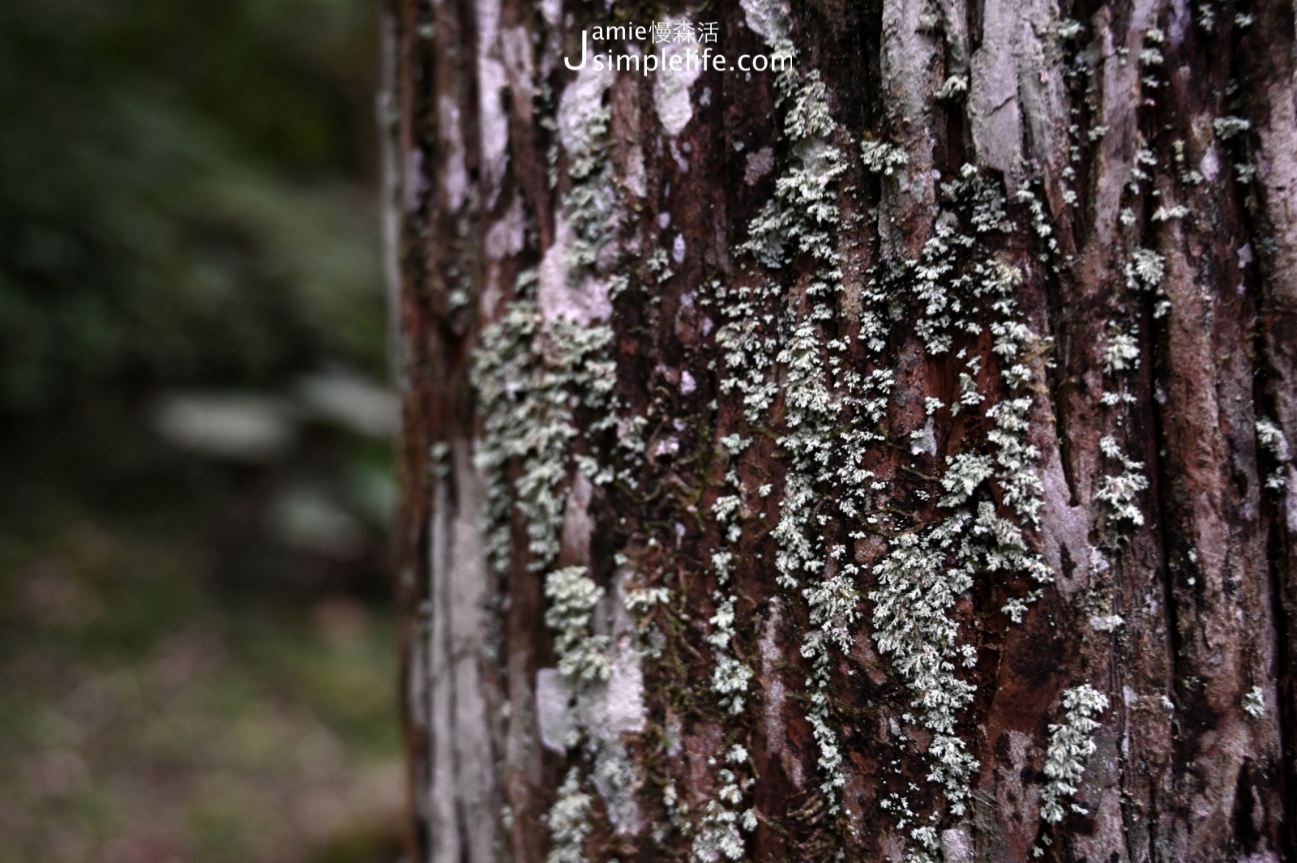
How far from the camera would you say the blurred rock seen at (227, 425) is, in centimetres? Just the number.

235.2

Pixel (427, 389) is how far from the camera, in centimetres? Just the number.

67.2

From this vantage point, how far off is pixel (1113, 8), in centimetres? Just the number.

52.6

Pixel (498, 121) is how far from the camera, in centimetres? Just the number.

61.4

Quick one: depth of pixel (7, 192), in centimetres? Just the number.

177.5

